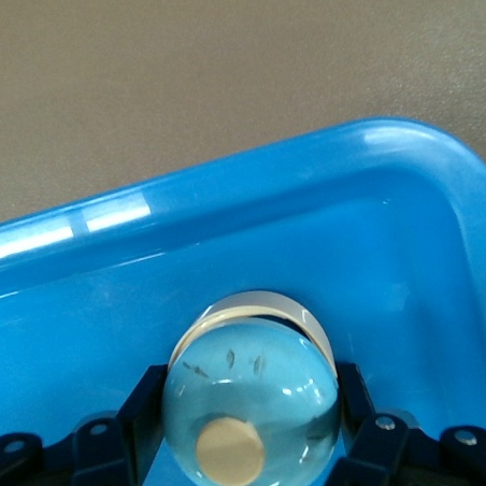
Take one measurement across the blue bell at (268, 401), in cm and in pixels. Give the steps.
Physical size: about 5.4 cm
Edges: (162, 401), (338, 401)
Apparent size = 338 - 162 = 176 px
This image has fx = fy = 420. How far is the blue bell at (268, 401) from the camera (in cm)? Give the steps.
Distance = focal length * physical size / apparent size = 420 * 5.4 / 176 = 12.9 cm
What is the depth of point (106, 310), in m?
0.159
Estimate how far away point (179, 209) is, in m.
0.122
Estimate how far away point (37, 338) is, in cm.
16.3
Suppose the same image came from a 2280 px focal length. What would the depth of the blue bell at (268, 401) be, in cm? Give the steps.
Distance = focal length * physical size / apparent size = 2280 * 5.4 / 176 = 70.0 cm
